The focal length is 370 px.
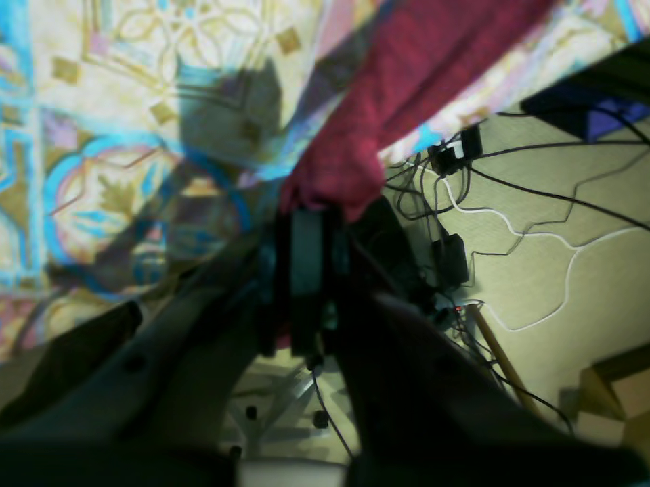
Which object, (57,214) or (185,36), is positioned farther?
(57,214)

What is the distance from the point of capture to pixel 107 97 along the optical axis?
5.00 inches

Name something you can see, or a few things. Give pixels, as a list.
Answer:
- cardboard box (638,399)

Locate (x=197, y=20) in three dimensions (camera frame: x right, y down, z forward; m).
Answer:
(-0.042, -0.073, 0.119)

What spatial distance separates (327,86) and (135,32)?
6.7 centimetres

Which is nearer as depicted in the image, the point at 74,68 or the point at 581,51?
the point at 74,68

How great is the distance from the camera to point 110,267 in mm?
166

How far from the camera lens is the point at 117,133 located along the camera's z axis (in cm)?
13.4

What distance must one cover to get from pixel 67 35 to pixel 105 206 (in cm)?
6.4

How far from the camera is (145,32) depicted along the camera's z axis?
4.64 inches

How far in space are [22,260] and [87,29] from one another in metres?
0.108

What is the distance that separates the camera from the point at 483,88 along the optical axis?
0.485 ft

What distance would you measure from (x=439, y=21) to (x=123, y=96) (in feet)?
0.369

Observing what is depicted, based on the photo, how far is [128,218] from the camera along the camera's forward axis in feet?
0.505

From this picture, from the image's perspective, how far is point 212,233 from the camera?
0.163 m

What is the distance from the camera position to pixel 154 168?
144 mm

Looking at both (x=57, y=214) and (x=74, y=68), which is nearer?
(x=74, y=68)

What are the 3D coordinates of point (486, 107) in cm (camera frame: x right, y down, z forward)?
(6.5, -5.6, 15.5)
